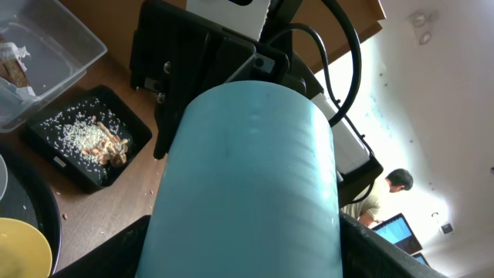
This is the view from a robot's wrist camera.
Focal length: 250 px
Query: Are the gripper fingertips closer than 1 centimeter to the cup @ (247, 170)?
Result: no
